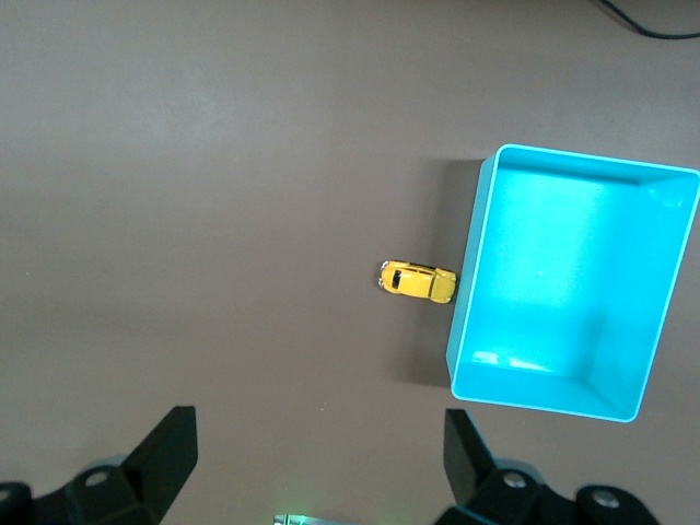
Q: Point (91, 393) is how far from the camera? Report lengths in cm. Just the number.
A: 67.2
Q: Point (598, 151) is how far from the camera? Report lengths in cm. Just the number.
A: 57.9
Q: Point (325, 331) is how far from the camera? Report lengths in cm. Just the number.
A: 64.0
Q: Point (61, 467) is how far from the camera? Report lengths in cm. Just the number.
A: 69.8
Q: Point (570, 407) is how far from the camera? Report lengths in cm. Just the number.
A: 55.1
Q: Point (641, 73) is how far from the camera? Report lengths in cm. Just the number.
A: 55.9
